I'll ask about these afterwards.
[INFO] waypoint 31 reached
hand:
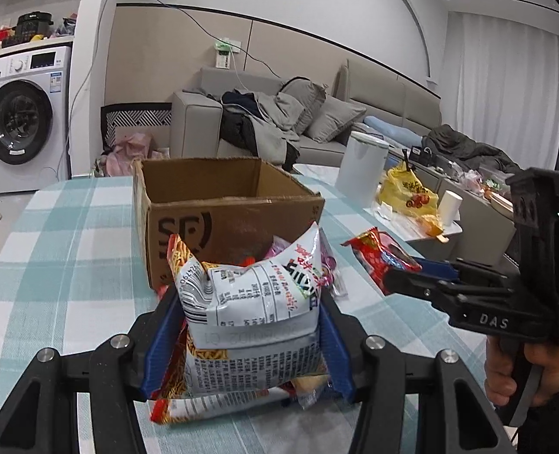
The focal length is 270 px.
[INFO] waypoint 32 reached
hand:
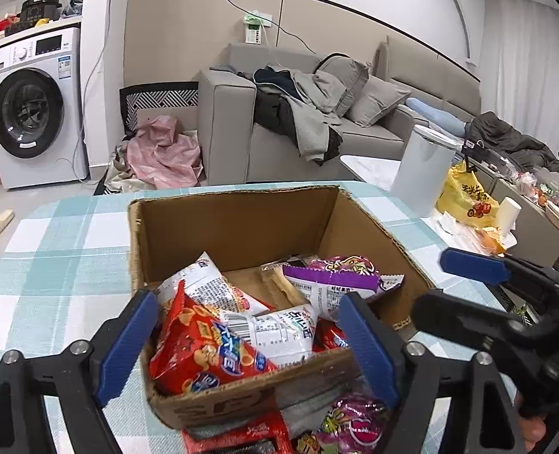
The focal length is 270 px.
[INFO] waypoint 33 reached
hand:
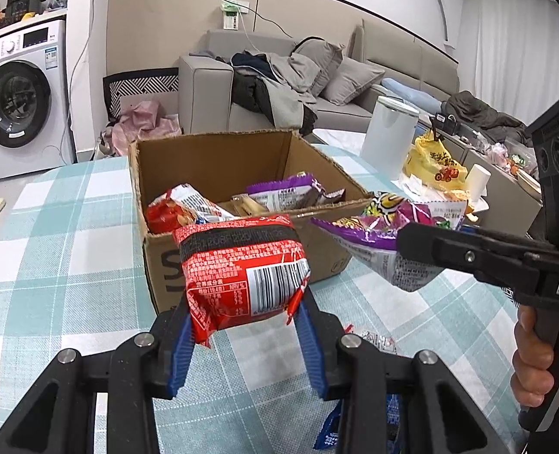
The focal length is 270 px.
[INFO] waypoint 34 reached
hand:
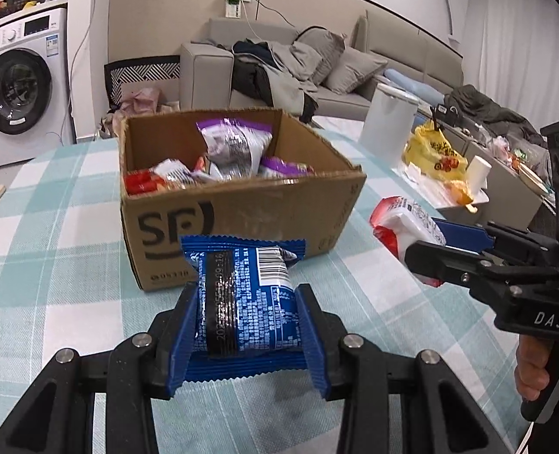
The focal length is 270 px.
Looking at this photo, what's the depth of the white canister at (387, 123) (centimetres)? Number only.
67.7

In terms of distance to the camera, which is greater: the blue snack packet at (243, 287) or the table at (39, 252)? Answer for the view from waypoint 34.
table

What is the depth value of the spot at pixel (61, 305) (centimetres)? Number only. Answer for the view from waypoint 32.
20.0

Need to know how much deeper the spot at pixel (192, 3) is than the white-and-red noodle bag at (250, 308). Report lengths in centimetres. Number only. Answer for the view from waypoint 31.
128.9

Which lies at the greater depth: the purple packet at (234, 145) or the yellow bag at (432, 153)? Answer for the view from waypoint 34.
yellow bag

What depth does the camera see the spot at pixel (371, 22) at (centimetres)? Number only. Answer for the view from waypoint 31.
205.7

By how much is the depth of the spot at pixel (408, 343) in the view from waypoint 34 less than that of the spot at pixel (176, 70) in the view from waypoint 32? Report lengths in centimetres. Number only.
125.7

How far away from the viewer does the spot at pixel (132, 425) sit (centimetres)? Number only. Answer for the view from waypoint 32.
13.7

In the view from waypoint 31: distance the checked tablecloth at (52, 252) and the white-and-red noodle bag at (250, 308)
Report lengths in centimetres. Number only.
33.5

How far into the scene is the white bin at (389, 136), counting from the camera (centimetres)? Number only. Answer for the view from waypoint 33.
69.1

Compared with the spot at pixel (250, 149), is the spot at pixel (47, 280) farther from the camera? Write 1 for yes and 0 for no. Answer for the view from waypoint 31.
0

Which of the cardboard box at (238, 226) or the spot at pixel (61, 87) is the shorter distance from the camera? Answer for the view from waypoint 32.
cardboard box at (238, 226)

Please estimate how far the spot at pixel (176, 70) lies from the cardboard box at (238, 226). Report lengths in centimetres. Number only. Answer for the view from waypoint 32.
174.4

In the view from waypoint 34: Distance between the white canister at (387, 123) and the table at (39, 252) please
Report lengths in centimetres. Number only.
81.2

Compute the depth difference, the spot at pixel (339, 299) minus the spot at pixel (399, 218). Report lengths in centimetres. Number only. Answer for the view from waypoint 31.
-53.2

